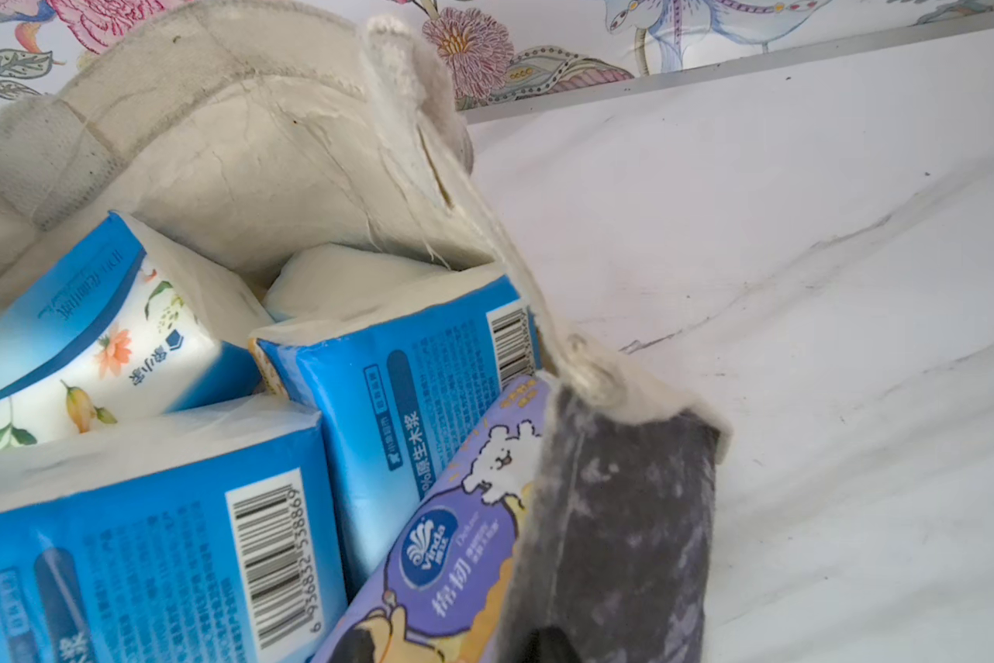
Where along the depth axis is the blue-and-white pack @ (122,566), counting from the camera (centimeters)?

12.3

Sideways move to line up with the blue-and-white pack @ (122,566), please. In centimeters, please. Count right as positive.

-7.8

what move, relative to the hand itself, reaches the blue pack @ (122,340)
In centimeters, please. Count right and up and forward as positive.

[-11.5, 1.4, 10.2]

